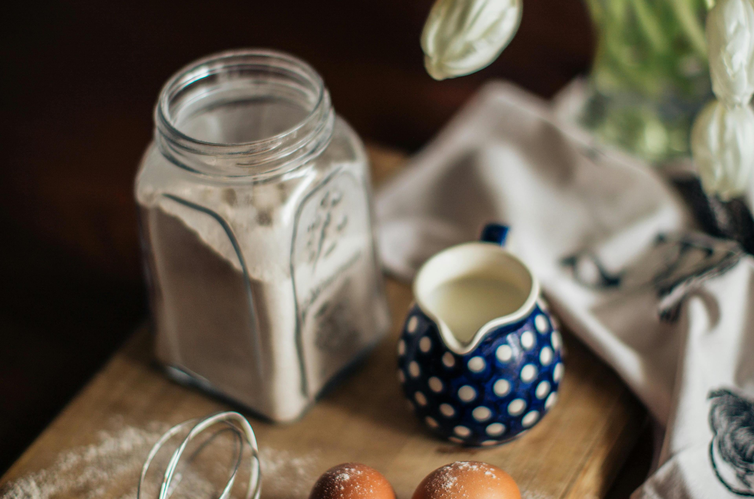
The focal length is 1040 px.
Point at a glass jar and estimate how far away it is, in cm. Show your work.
Location: (259, 233)
Opposite edges: (235, 53), (280, 417)
Span in pixels = sqrt((280 - 235)**2 + (417 - 53)**2) = 367 px
Real span ~ 19.6 cm
Distance = focal length * real span / span in pixels = 1040 * 19.6 / 367 = 55.5 cm
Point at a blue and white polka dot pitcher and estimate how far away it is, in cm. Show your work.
Location: (479, 344)
Opposite edges: (484, 228), (484, 444)
Span in pixels = 444 - 228 = 216 px
Real span ~ 11.0 cm
Distance = focal length * real span / span in pixels = 1040 * 11.0 / 216 = 53.0 cm
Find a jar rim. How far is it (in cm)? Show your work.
Location: (242, 87)
Opposite edges: (155, 119), (331, 107)
Span in pixels = sqrt((331 - 155)**2 + (119 - 107)**2) = 176 px
Real span ~ 9.4 cm
Distance = focal length * real span / span in pixels = 1040 * 9.4 / 176 = 55.5 cm
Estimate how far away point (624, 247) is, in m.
0.638
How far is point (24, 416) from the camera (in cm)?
63.1
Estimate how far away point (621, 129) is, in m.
0.721
